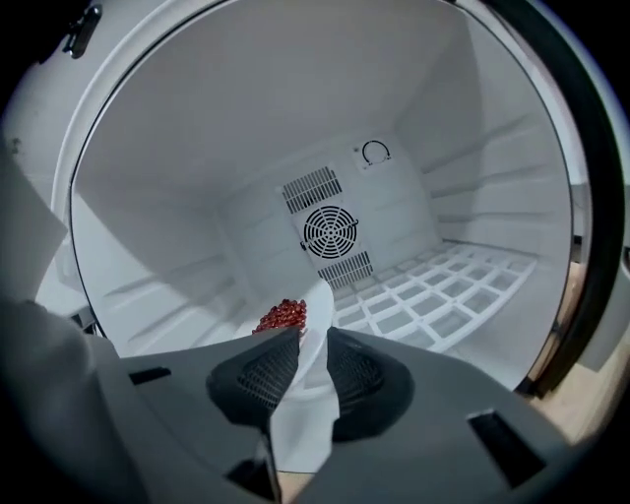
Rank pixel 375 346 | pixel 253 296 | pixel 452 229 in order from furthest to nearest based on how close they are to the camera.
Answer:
pixel 253 296, pixel 452 229, pixel 375 346

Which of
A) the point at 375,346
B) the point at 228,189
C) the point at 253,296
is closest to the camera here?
the point at 375,346

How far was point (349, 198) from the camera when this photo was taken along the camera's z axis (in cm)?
21.9

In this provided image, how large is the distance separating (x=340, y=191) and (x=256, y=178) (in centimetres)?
13.5

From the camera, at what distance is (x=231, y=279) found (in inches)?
8.81

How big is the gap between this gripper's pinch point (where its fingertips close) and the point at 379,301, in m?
0.090

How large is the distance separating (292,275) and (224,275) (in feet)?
0.359

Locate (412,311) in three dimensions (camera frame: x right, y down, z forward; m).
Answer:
(0.086, 0.050, 0.114)

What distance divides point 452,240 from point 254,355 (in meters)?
0.280

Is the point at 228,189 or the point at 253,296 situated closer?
the point at 228,189

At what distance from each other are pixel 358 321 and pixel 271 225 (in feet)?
0.608

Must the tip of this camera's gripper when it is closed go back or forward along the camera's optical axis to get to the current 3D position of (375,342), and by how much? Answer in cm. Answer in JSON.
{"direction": "back", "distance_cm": 3.0}

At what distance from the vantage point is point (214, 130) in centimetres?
9.7

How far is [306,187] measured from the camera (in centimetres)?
21.9

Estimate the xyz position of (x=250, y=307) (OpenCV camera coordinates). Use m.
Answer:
(-0.112, 0.091, 0.237)

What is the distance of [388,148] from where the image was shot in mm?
199

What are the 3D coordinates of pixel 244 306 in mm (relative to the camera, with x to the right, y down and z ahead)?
(-117, 86, 226)

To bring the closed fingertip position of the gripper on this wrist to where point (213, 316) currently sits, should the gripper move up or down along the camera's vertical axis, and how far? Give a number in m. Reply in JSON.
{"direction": "down", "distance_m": 0.025}

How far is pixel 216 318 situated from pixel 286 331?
128 mm

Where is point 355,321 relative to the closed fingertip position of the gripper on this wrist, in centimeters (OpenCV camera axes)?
(4.7, 1.4, 3.2)

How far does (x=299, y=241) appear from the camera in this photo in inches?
9.26

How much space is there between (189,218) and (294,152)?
184mm

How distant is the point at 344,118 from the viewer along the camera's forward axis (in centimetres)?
15.9

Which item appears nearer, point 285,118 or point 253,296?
point 285,118

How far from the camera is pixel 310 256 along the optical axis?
23.7 cm

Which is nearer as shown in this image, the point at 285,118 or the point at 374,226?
the point at 285,118

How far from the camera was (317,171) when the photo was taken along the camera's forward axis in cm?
21.4
